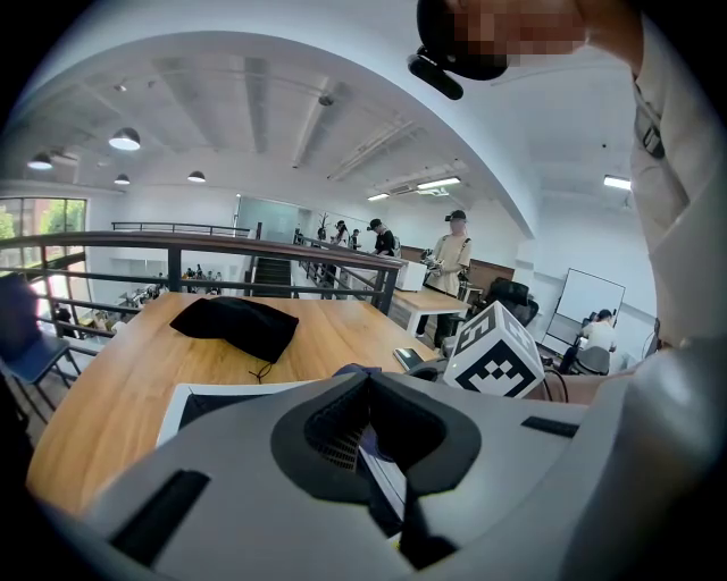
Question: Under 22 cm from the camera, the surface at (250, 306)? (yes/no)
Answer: no

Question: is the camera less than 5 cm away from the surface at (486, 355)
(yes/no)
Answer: no

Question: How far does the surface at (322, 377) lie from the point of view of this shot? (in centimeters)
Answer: 37

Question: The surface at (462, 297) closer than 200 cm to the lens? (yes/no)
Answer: no

